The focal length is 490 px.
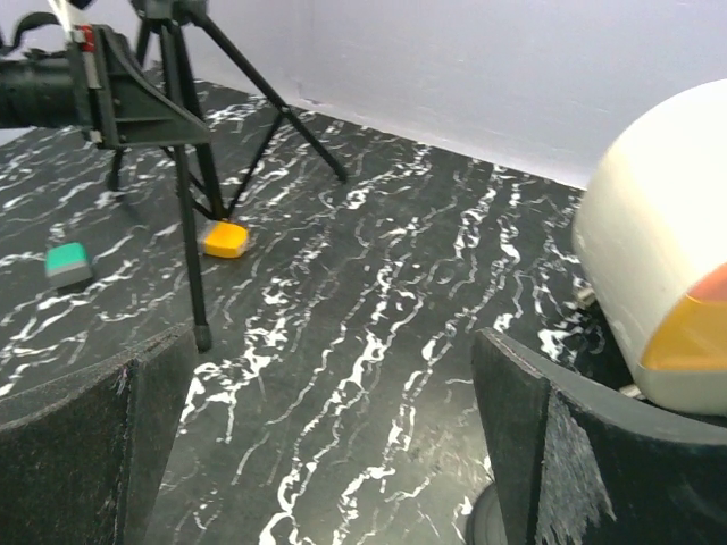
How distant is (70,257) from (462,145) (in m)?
0.565

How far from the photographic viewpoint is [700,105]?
387 mm

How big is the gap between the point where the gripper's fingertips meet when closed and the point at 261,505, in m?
0.314

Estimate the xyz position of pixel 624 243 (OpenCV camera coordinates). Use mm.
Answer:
(212, -23, 401)

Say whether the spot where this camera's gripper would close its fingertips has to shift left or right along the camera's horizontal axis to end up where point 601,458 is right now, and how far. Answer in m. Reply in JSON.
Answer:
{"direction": "right", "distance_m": 0.045}

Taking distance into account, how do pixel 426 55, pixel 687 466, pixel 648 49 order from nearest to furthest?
pixel 687 466, pixel 648 49, pixel 426 55

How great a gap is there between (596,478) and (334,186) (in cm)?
65.4

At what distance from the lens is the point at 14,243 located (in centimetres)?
61.5

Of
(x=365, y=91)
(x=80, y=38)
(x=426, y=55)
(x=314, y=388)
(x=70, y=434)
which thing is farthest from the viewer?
(x=365, y=91)

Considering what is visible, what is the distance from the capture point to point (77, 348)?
1.662 feet

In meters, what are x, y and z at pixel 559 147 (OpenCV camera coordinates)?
(0.280, -0.180, 0.708)

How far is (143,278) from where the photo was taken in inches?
22.67

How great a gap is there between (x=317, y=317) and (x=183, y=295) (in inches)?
6.21

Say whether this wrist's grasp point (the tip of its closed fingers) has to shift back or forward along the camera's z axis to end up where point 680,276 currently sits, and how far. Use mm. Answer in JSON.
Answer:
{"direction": "forward", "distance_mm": 187}

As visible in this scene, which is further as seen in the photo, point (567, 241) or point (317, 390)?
point (567, 241)

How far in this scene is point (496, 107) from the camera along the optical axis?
71.8cm

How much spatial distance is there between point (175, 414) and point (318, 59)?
2.589 feet

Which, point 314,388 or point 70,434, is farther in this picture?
point 314,388

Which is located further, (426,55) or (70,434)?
(426,55)

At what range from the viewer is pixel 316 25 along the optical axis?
0.783 meters

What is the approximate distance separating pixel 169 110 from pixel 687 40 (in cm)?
57.1

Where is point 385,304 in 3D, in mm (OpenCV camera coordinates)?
(25, 36, 552)

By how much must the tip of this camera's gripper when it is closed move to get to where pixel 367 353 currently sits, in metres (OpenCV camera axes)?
(0.014, 0.064, 0.357)

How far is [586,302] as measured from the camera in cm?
54.0

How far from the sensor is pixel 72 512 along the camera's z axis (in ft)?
0.271

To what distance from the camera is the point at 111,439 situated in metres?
0.097

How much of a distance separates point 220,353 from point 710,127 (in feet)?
1.539
